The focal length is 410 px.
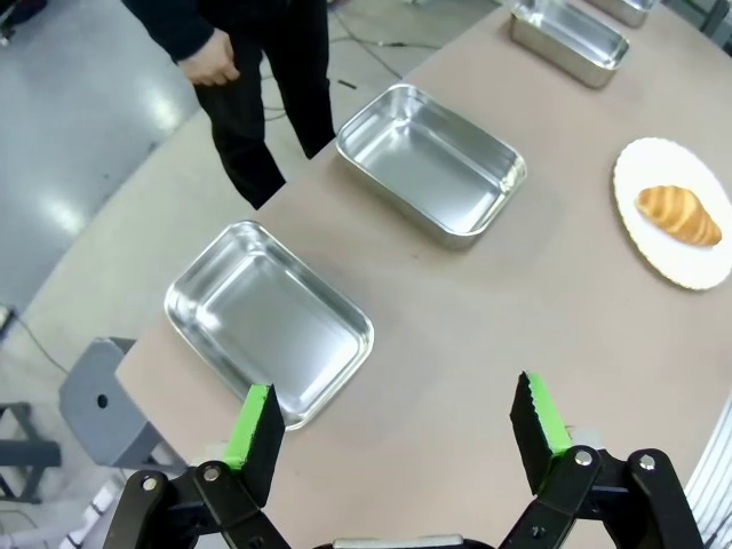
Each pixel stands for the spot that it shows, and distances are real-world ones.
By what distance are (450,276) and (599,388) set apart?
205 mm

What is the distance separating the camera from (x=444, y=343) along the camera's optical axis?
40.7cm

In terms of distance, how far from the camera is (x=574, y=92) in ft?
1.675

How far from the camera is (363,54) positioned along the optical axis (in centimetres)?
169.3

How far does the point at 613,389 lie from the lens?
0.382 meters

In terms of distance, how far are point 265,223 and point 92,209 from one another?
156.4 cm

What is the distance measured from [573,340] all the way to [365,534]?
291mm

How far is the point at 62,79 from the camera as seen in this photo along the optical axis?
1.845 metres

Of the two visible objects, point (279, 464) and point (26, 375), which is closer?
point (279, 464)

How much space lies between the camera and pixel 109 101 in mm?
1738

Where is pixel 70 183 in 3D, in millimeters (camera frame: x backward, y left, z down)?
(-1592, 1415, -465)

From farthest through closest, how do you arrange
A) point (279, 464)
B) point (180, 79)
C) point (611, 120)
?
point (180, 79)
point (611, 120)
point (279, 464)

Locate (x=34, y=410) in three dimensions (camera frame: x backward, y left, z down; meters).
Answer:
(-1.268, 1.377, 0.536)

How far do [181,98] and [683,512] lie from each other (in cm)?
209.4

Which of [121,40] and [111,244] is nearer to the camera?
[111,244]

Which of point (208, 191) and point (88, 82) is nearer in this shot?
point (208, 191)

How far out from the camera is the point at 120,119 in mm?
1687

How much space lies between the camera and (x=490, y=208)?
449 millimetres

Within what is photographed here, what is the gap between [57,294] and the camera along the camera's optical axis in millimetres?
1424

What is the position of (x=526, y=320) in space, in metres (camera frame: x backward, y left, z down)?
(-0.411, -0.167, 0.042)

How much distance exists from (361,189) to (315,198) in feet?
0.177

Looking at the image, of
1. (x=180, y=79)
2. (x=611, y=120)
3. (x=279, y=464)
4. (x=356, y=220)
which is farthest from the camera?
(x=180, y=79)

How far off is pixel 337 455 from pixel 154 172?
161.4 centimetres
